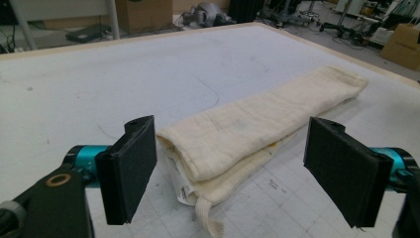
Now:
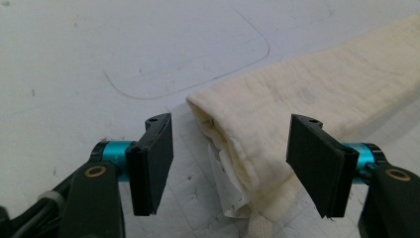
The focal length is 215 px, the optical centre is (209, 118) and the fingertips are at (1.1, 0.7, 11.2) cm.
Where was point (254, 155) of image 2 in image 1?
[195, 158]
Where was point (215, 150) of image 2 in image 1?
[174, 163]
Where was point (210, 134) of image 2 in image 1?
[172, 155]
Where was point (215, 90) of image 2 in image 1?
[172, 125]
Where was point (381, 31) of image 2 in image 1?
[298, 78]
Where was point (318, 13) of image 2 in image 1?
[256, 72]
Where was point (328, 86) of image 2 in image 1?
[255, 117]
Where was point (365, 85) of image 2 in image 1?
[280, 113]
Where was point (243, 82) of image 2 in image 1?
[193, 119]
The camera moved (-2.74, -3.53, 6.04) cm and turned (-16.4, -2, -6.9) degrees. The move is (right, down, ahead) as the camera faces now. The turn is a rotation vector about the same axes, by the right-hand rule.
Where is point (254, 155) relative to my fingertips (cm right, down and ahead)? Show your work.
Match in image 1: (195, 158)
Lens distortion: small
Without the rotation = (195, 158) rotated by (16.4, 2, 6.9) degrees = (202, 95)
Parallax in y = 95 - 155 = -60 px
Pixels from centre = 95 - 118 = -23 px
Depth = (focal length * move down - pixels from centre * move ahead) / parallax = (215 * (-3.53) - (-23) * 6.04) / (-60) = (-758.95 - (-138.92)) / (-60) = -620.03 / (-60) = 10.3 cm
Right of the camera = (x - centre x) * depth / focal length = (254 - 209) * 10.3 / 215 = 2.2 cm
Down from the camera = (y - centre y) * depth / focal length = (155 - 118) * 10.3 / 215 = 1.8 cm
Offset = (right, down, depth) - fingertips = (2.2, 1.8, 10.3) - (1.1, 0.7, 11.2) = (1.1, 1.1, -0.9) cm
Between the fingers? yes
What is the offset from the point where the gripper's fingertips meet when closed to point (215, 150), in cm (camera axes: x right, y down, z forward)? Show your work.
Match in image 1: (174, 163)
Lens distortion: small
Without the rotation = (174, 163) rotated by (16.4, 2, 6.9) degrees = (181, 97)
Parallax in y = 97 - 150 = -53 px
Pixels from centre = 97 - 118 = -21 px
Depth = (focal length * move down - pixels from centre * move ahead) / parallax = (215 * (-3.53) - (-21) * 6.04) / (-53) = (-758.95 - (-126.84)) / (-53) = -632.11 / (-53) = 11.9 cm
Right of the camera = (x - centre x) * depth / focal length = (215 - 209) * 11.9 / 215 = 0.3 cm
Down from the camera = (y - centre y) * depth / focal length = (150 - 118) * 11.9 / 215 = 1.8 cm
Offset = (right, down, depth) - fingertips = (0.3, 1.8, 11.9) - (1.1, 0.7, 11.2) = (-0.8, 1.1, 0.7) cm
Between the fingers? maybe
